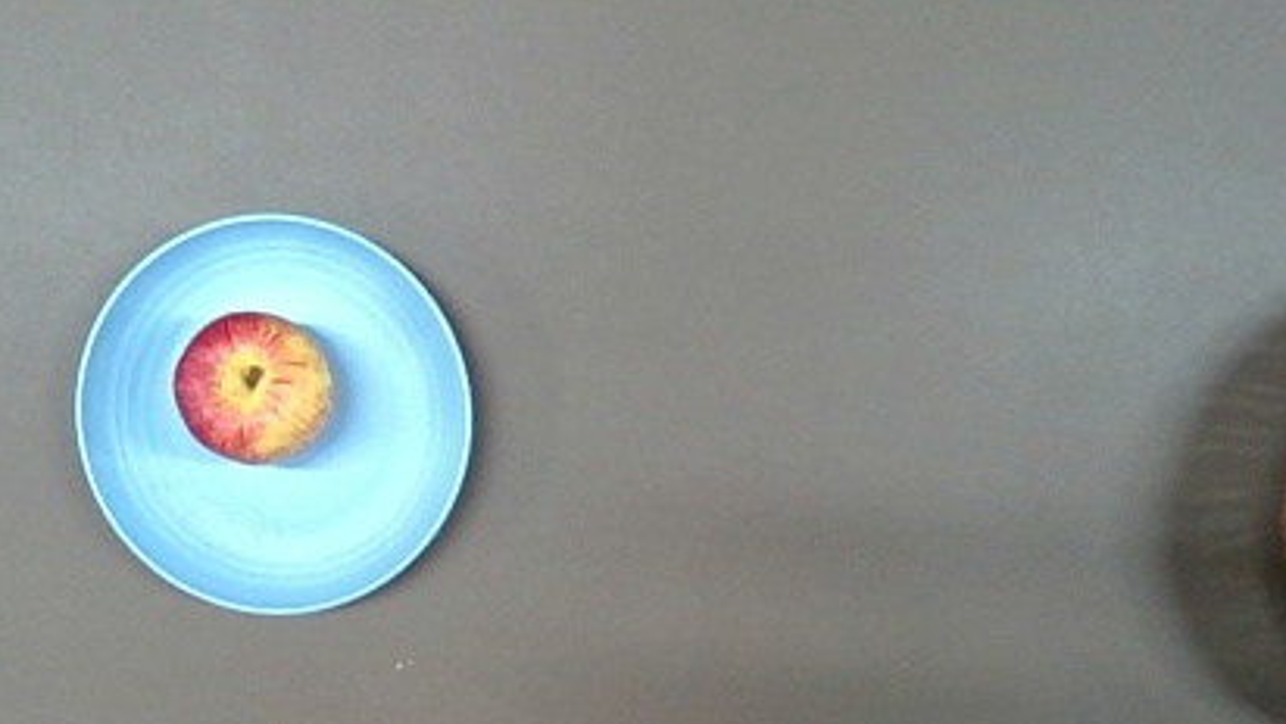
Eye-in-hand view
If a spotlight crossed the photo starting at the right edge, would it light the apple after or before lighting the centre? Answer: after
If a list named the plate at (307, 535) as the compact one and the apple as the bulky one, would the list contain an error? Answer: yes
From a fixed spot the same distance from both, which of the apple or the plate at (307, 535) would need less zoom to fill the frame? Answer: the plate
